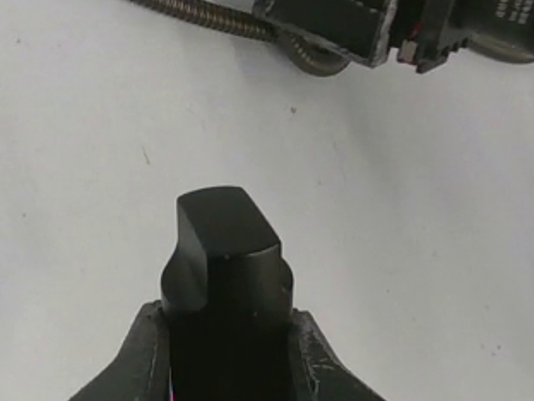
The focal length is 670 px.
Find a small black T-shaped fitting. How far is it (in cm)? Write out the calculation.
Position in the image: (228, 285)
Edge pixels: (170, 338), (286, 338)
Span in the image = 286 - 170 = 116 px
Real span ≈ 2.2 cm
Depth = focal length × real span / span in the image = 670 × 2.2 / 116 = 12.7 cm
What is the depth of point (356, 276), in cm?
41.2
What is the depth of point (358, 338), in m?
0.41
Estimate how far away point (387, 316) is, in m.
0.42
